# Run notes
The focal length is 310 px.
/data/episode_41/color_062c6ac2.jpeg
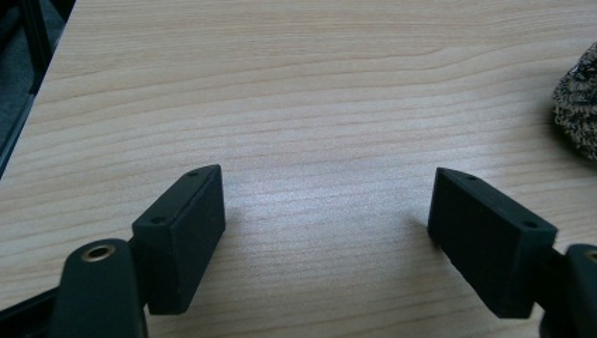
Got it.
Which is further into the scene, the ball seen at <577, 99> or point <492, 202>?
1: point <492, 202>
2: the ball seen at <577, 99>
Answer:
2
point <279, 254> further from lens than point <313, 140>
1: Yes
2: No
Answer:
2
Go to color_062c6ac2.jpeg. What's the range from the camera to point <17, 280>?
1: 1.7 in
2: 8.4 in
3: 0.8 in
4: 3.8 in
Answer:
4
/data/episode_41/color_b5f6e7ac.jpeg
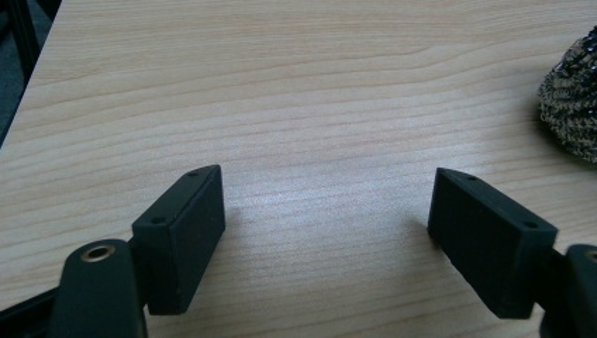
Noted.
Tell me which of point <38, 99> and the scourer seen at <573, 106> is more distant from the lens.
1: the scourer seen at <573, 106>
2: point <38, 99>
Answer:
2
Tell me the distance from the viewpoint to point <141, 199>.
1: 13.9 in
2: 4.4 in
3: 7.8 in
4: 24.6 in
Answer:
2
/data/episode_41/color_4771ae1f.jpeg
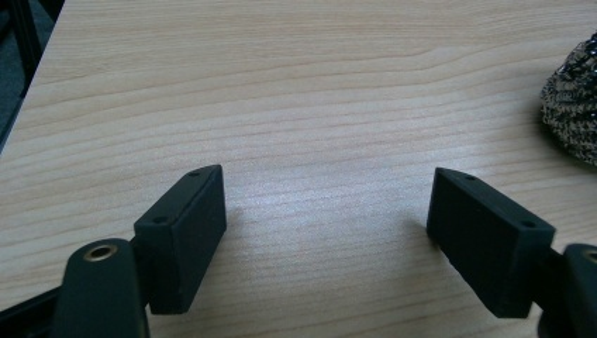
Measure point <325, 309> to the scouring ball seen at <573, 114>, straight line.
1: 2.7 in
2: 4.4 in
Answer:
2
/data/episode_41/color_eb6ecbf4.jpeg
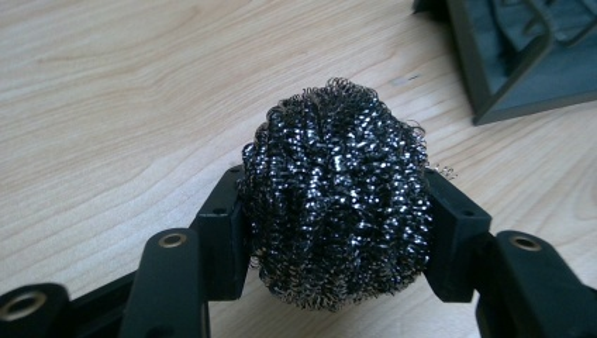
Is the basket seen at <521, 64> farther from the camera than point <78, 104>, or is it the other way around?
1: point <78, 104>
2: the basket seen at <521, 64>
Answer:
1
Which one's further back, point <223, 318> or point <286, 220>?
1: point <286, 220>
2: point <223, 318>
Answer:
2
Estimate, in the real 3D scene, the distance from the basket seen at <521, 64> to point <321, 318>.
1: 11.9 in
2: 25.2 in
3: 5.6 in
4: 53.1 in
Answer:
3
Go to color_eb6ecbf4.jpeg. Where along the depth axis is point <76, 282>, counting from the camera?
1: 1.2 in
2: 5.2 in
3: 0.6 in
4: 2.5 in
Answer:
2
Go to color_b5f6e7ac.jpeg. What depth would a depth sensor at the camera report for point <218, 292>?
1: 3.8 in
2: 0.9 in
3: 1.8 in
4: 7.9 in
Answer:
1
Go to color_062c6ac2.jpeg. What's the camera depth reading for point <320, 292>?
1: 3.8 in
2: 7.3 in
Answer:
1
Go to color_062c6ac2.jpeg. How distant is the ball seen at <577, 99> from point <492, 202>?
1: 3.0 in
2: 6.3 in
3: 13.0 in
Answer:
1
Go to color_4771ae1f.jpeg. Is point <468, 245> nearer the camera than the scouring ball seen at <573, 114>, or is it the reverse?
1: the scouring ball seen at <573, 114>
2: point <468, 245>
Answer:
2
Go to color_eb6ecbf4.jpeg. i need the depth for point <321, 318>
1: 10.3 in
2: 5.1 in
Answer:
2
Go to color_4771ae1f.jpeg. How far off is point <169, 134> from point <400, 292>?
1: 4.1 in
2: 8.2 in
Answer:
1
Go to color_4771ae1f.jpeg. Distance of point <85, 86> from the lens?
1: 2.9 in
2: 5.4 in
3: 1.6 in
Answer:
2
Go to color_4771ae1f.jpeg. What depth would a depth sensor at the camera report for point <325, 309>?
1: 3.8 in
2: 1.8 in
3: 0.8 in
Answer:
1
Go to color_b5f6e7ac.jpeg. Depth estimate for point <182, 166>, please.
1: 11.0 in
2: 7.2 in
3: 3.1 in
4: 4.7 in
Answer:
4
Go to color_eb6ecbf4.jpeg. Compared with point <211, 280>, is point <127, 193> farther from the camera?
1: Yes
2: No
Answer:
1
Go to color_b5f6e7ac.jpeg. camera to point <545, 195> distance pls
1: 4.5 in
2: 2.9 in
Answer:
1
